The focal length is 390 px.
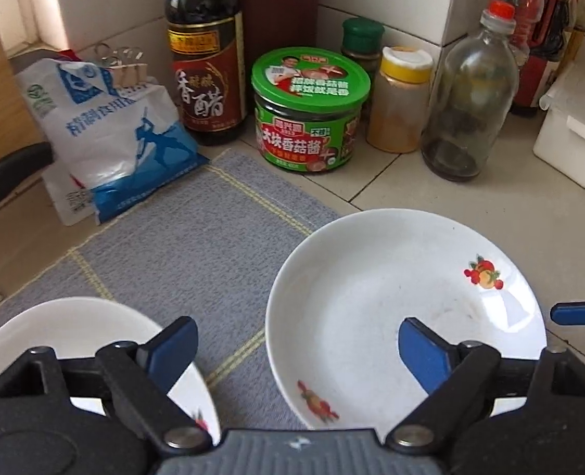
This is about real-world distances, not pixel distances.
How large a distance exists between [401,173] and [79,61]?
1.012 ft

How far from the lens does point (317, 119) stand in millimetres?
302

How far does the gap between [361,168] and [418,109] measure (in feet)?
0.261

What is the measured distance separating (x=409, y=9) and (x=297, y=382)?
34.2cm

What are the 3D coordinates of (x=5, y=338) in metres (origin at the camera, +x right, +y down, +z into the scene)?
(-0.189, 0.067, 0.198)

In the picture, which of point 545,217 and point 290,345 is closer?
point 290,345

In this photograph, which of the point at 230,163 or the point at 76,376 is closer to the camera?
the point at 76,376

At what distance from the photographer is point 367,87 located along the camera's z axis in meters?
0.312

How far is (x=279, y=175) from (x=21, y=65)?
253 mm

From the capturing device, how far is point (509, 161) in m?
0.378

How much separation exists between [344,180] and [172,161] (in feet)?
0.502

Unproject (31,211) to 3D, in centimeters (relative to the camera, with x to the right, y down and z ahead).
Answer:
(-25.2, -2.4, 31.3)

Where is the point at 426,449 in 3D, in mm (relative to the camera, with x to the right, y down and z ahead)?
(23, 36, 56)

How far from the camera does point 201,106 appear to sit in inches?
13.20

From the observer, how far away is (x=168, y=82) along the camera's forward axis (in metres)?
0.359

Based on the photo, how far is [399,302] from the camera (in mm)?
256

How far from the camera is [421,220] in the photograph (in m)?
0.267

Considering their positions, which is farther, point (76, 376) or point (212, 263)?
point (212, 263)

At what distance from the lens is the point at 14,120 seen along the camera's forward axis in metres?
0.240

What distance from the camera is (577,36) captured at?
1.467 feet

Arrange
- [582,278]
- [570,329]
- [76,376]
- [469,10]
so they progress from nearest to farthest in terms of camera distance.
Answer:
[76,376], [570,329], [582,278], [469,10]

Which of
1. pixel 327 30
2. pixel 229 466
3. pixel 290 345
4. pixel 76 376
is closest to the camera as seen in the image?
pixel 229 466
